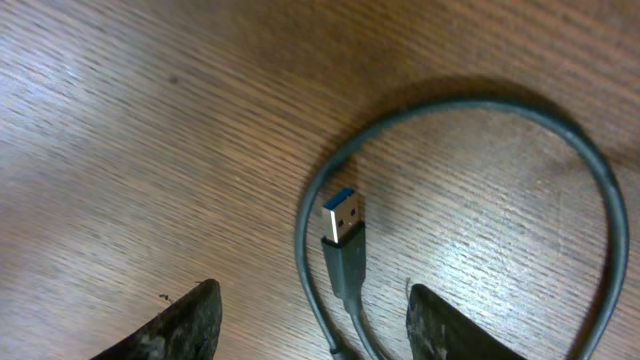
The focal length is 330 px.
Question: What's the z-distance of pixel (227,187) from the camera?
Answer: Roughly 112 mm.

Question: Camera distance of pixel (414,76)?
Answer: It's 88 mm away.

Question: Find the distance between pixel (286,49) and pixel (220,201).
Answer: Best guess: 57 mm.

Question: If you measured from the camera, would pixel (324,289) or pixel (198,305) be closer?
Answer: Should be pixel (198,305).

Question: Need depth of pixel (116,49) from the camera.
Answer: Estimated at 97 mm.

Question: Could you figure out which of pixel (286,49) and pixel (220,201) is farther away?
Answer: Pixel (220,201) is further away.

